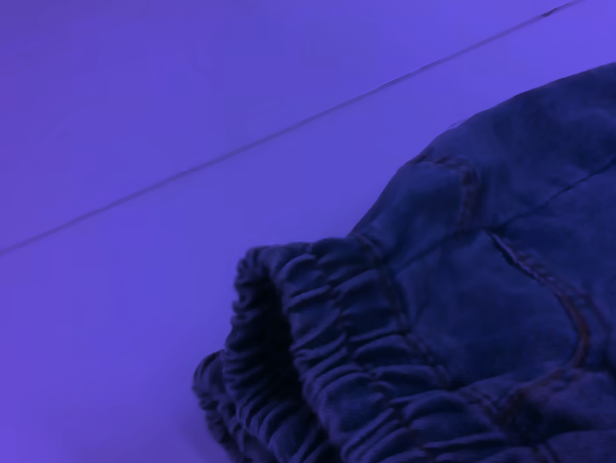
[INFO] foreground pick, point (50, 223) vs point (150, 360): Point (150, 360).
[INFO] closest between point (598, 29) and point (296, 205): Point (296, 205).
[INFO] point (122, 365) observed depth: 29 cm.
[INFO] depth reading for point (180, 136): 42 cm.
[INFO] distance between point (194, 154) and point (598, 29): 30 cm.
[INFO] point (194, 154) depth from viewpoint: 40 cm.
